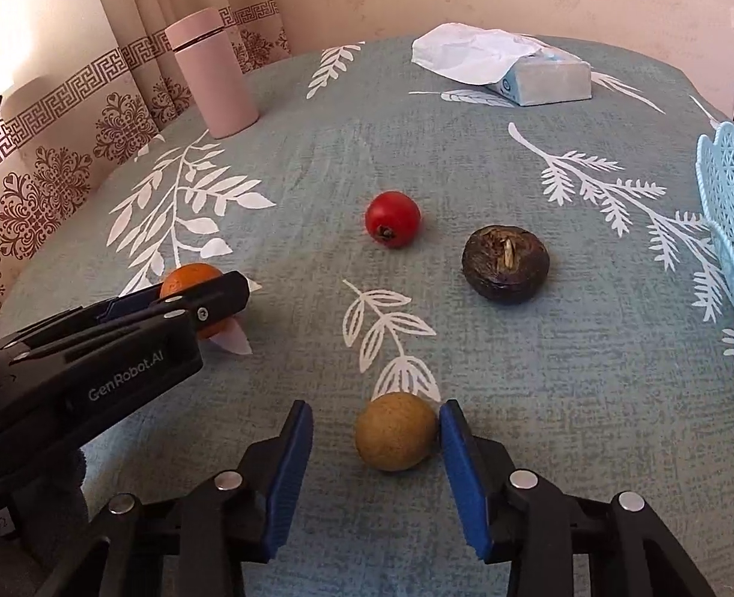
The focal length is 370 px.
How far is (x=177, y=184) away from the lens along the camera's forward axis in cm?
31.8

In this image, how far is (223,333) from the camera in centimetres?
16.8

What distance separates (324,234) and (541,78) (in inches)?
9.58

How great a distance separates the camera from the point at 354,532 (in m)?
0.104

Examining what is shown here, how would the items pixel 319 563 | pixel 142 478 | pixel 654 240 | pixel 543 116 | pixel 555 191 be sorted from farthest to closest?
pixel 543 116 > pixel 555 191 > pixel 654 240 > pixel 142 478 > pixel 319 563

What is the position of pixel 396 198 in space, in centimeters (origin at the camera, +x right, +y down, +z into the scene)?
(1.5, -5.1, 18.5)

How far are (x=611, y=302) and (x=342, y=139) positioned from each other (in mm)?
239

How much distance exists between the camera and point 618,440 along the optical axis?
0.104m

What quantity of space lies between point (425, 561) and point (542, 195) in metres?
0.198

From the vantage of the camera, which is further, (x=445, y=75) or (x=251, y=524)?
(x=445, y=75)

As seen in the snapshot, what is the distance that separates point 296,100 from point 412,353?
0.375 m

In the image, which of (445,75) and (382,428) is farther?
(445,75)

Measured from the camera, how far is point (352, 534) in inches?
4.09

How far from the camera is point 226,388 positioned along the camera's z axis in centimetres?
15.7

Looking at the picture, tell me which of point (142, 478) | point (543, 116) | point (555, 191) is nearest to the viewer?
point (142, 478)

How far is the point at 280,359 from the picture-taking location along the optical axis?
0.162 m

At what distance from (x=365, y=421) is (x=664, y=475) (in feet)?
0.370

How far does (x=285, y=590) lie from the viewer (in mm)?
92

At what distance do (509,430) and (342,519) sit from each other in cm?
6.6

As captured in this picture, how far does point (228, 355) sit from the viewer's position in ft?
0.556

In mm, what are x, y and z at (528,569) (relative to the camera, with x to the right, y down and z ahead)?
(28, 47, 47)

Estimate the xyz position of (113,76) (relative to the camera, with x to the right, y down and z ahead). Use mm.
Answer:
(-394, -354, 396)
